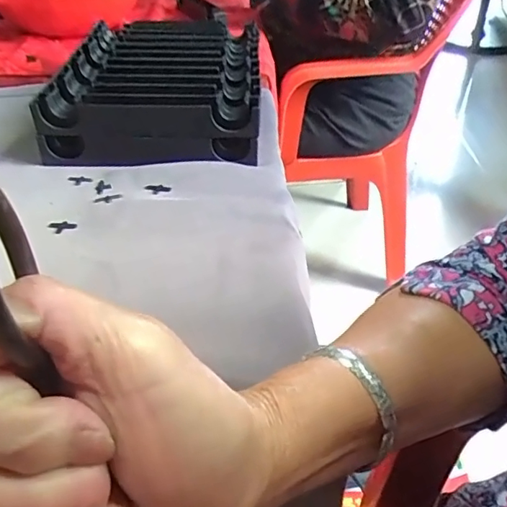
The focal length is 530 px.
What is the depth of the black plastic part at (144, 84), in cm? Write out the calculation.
Edge pixels: (30, 102), (260, 102)
Actual size ≈ 24.5 cm
Size in the image = 260 − 30 = 230 px
Distance from the camera = focal length × actual size / size in the image = 530 × 24.5 / 230 = 56.5 cm
